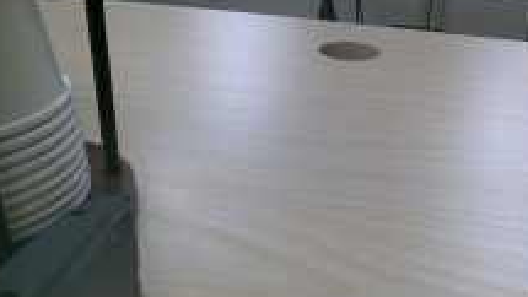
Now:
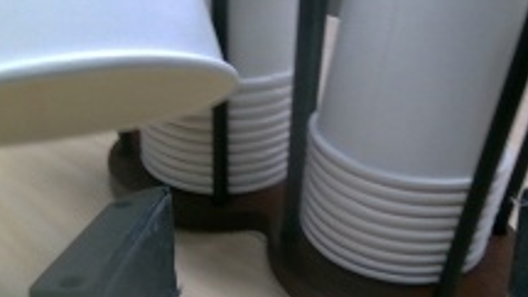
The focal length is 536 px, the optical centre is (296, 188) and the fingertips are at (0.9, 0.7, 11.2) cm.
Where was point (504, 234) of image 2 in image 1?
[119, 171]
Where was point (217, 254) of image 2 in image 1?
out of view
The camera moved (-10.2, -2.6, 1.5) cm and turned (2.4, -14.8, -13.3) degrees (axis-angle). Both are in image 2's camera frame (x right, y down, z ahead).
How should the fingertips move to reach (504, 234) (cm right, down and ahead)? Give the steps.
In image 1: (119, 171)
Lens distortion: small
With the camera's turn undone = (119, 171) rotated by (-2.4, 14.8, 13.3) degrees = (268, 171)
Shift in x = 268 - 504 = -236 px
Pixels from centre = 268 - 296 = -28 px
Depth = (focal length · move right - pixels from centre · move ahead) / shift = (536 · (-10.2) - (-28) · 1.5) / (-236) = (-5467.2 - (-42)) / (-236) = -5425.2 / (-236) = 23.0 cm
Right of the camera = (x - centre x) · depth / focal length = (504 - 296) · 23.0 / 536 = 8.9 cm
Down from the camera = (y - centre y) · depth / focal length = (234 - 188) · 23.0 / 536 = 2.0 cm
From the fingertips = (right, down, depth) - fingertips = (8.9, 2.0, 23.0) - (0.9, 0.7, 11.2) = (8.0, 1.3, 11.8) cm
Between the fingers? no
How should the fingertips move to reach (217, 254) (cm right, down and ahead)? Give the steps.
In image 1: out of view, so can't triangulate
Depth ≈ 21.9 cm
Right of the camera = (x - centre x) · depth / focal length = (217 - 296) · 21.9 / 536 = -3.2 cm
Down from the camera = (y - centre y) · depth / focal length = (254 - 188) · 21.9 / 536 = 2.7 cm
From the fingertips = (right, down, depth) - fingertips = (-3.2, 2.7, 21.9) - (0.9, 0.7, 11.2) = (-4.1, 2.0, 10.7) cm
Between the fingers? no
